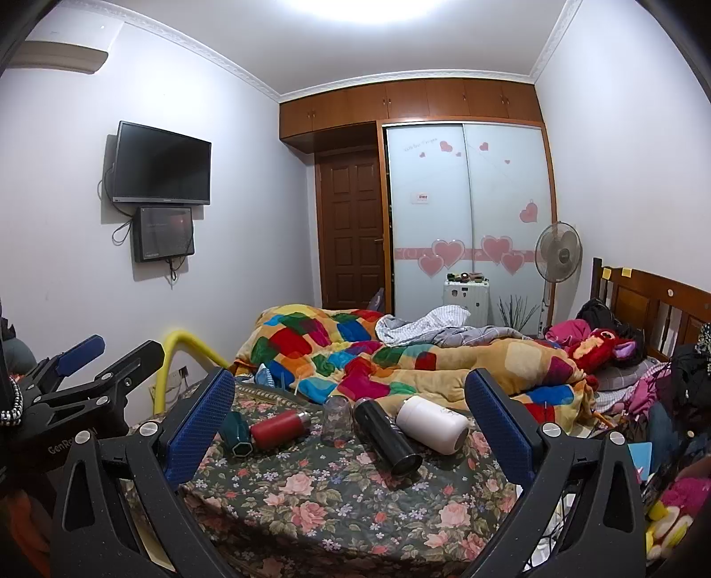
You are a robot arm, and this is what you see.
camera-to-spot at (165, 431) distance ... 70 mm
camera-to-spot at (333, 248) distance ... 3219 mm
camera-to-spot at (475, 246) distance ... 2145 mm
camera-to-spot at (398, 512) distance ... 336 mm
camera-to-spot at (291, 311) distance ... 1334 mm
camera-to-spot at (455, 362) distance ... 889 mm
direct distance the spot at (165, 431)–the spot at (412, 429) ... 501 mm
